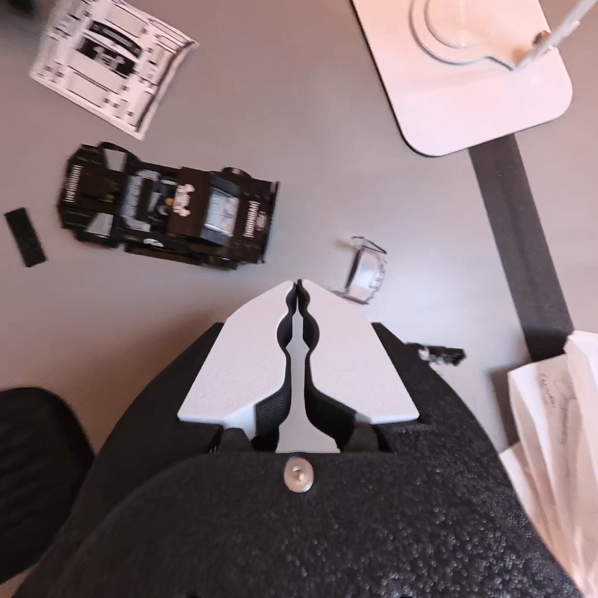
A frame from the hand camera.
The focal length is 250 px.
Report the point-to-point distance between point (539,326) and point (70,282).
[a] 89.9 inches [b] 16.0 inches [c] 50.6 inches [d] 28.5 inches
[b] 16.0 inches
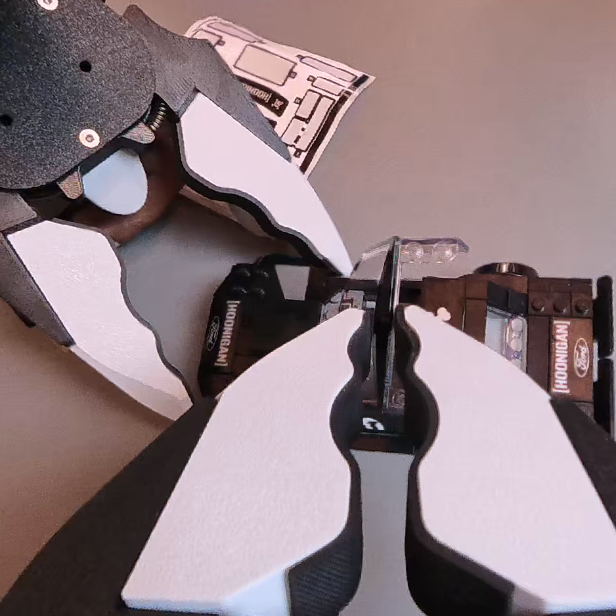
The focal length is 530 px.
Report the point-to-point distance between point (46,400) and the grey table at (472,3).
[a] 11.6 inches [b] 1.1 inches [c] 2.4 inches [d] 5.3 inches
[a] 11.6 inches
